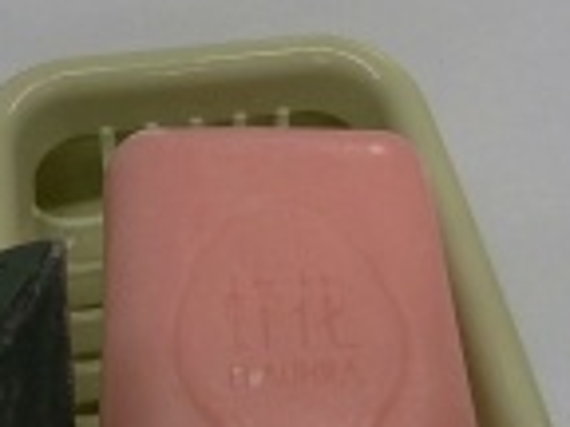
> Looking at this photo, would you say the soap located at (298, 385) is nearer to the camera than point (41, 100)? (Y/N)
Y.
